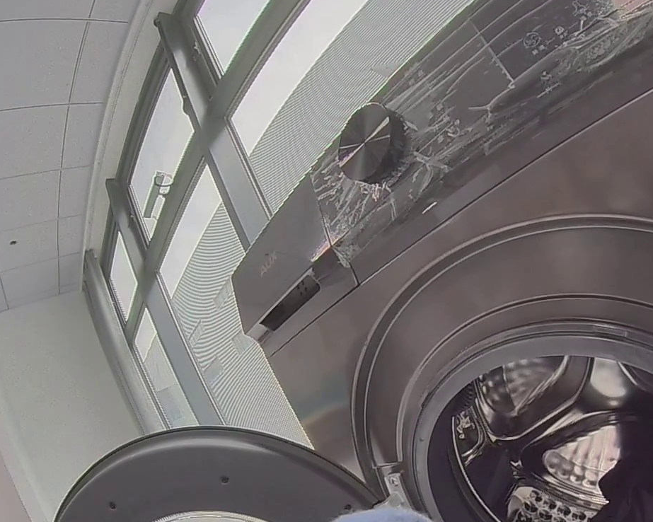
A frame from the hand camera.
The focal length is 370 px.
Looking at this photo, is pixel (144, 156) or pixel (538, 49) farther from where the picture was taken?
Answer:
pixel (144, 156)
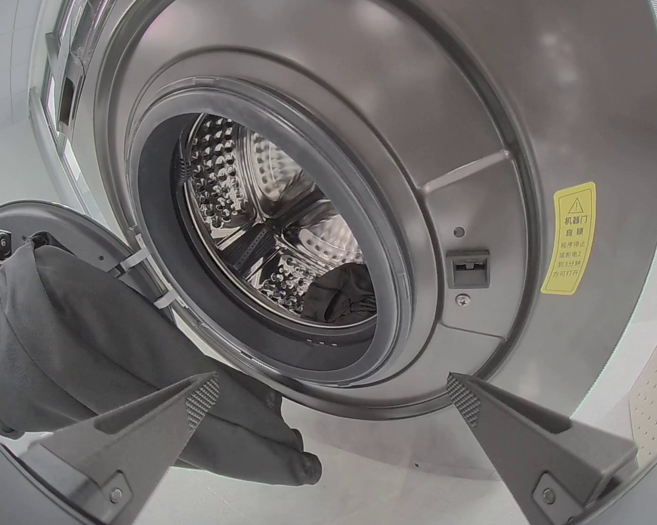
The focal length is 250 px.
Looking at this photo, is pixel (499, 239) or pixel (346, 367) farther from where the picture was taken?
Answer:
pixel (346, 367)
